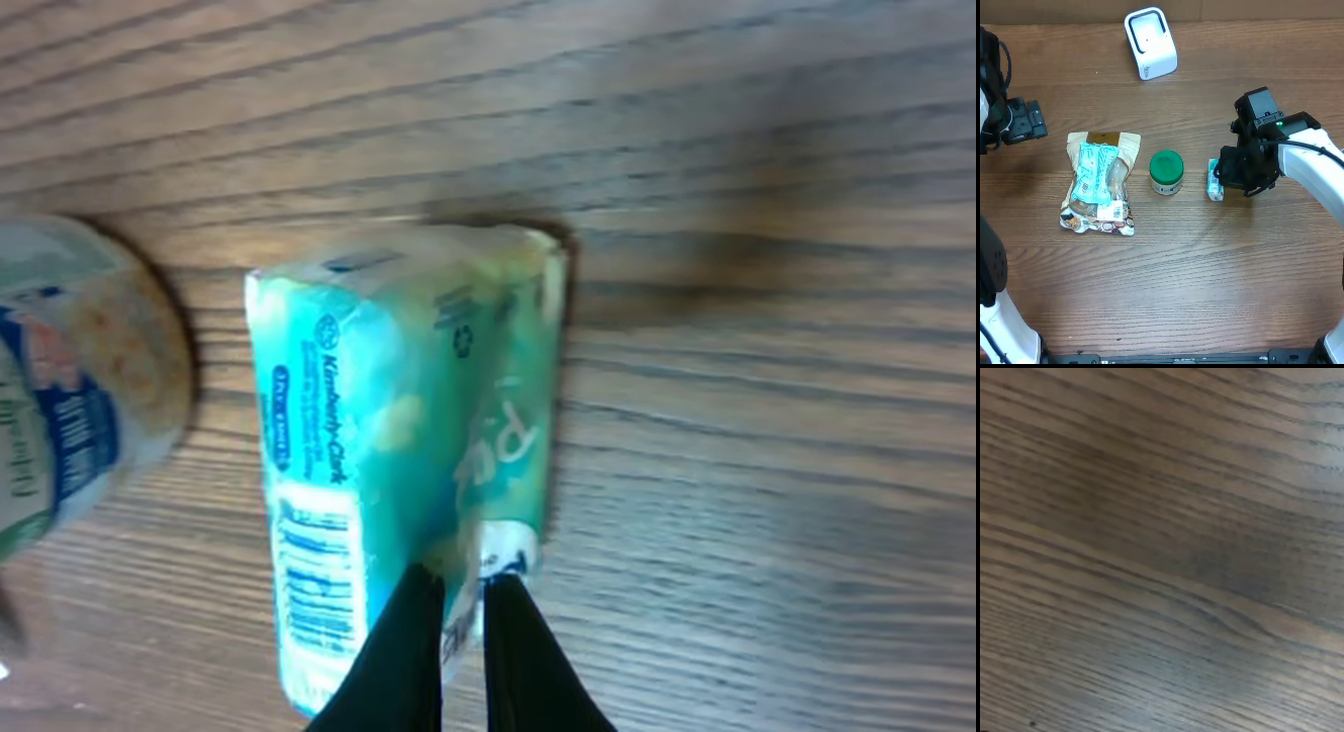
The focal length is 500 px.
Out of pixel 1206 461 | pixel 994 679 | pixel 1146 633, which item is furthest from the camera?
pixel 994 679

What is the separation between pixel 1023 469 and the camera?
0.720 feet

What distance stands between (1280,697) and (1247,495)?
3.69 inches

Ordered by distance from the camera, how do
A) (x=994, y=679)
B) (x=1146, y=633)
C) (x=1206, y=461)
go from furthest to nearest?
(x=994, y=679) > (x=1146, y=633) > (x=1206, y=461)

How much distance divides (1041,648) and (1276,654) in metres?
0.11

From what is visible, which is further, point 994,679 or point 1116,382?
point 994,679

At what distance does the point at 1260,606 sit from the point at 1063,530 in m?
0.09

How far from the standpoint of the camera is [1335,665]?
20.9 cm

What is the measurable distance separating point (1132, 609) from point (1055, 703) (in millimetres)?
64

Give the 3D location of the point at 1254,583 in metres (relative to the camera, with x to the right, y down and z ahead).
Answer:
(0.040, 0.014, 0.209)

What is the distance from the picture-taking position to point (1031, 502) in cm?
22.2

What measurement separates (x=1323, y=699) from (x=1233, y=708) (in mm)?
42

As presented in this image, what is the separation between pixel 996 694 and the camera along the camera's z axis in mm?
249

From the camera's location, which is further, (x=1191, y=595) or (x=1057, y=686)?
(x=1057, y=686)

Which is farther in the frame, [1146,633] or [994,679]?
[994,679]

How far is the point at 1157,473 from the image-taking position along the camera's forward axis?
8.16 inches

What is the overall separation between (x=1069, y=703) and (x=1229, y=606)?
0.303 ft

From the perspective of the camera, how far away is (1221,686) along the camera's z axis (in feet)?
0.73

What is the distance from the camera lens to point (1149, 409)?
0.20 meters

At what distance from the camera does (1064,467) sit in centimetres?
21.6

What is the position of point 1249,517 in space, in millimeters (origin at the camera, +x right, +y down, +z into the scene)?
(36, -13, 203)

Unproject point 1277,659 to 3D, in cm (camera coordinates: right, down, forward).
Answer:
(5.2, 4.9, 21.4)

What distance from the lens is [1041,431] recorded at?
21.4 cm
